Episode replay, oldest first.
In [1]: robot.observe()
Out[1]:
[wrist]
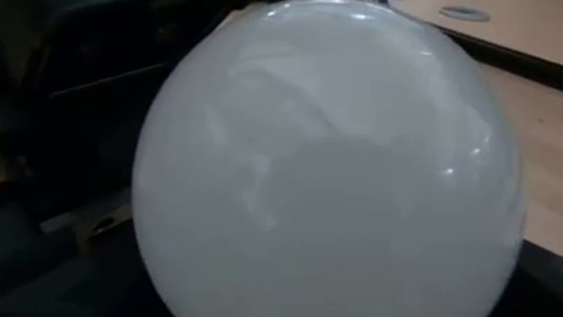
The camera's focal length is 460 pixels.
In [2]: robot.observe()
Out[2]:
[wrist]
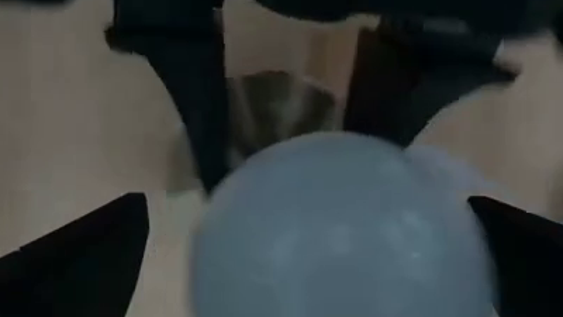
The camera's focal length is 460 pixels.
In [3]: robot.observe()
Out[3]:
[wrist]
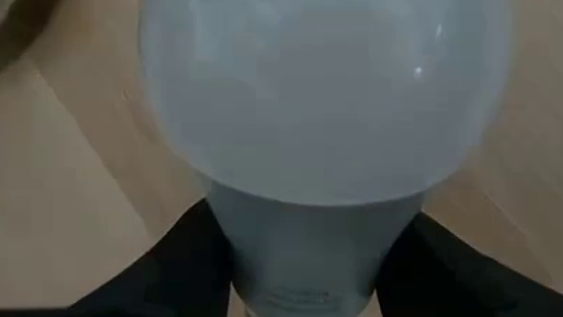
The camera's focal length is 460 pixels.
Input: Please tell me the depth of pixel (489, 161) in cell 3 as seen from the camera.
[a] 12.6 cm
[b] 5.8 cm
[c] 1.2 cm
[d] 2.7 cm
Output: a
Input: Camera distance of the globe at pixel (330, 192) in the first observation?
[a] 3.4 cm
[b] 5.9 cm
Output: b
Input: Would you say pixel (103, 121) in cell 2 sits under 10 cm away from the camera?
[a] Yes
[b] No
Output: b
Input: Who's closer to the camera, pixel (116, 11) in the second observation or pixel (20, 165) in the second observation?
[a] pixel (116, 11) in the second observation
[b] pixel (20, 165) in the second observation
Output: a
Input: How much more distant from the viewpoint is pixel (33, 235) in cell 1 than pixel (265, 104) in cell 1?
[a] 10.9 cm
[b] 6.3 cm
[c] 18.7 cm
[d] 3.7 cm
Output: d
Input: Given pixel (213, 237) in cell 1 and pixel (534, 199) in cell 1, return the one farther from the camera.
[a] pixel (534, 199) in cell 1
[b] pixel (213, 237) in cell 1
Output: a
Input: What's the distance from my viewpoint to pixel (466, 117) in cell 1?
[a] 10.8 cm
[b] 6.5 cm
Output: b
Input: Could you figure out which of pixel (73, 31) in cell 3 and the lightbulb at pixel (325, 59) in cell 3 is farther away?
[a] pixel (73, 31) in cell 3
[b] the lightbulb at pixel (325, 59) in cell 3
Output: a
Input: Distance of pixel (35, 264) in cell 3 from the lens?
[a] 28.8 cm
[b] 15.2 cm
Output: b
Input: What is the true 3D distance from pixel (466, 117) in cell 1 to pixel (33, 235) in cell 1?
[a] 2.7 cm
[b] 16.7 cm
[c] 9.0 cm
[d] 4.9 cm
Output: c
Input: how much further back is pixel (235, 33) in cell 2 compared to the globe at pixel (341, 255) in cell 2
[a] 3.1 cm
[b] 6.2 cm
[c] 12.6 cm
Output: c
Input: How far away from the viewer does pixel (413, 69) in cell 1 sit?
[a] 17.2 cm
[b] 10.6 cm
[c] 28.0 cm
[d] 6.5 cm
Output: d
